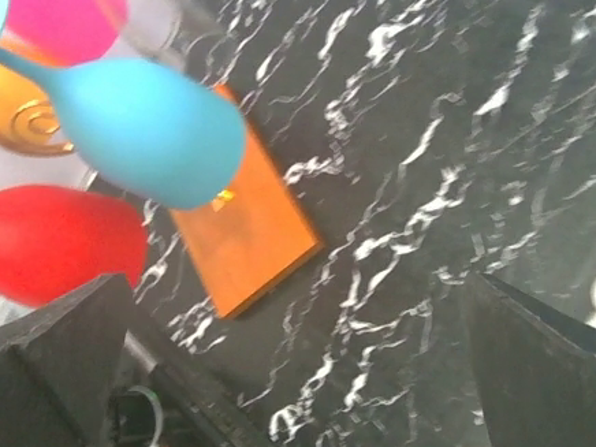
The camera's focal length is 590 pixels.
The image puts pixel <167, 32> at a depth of 518 mm.
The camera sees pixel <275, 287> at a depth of 554 mm.
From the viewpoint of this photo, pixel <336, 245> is 530 mm away.
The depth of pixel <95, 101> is 309 mm.
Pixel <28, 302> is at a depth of 353 mm.
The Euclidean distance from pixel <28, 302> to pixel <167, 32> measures 275 mm.
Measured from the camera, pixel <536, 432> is 104 mm away.
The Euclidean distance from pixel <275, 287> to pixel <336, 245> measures 73 mm.
